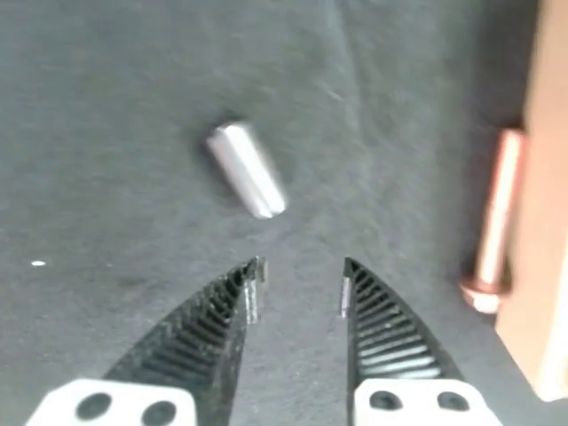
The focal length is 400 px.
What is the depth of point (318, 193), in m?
0.187
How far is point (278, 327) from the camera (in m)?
0.214
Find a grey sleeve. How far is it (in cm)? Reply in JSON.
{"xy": [247, 169], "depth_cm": 17.7}
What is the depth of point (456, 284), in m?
0.217
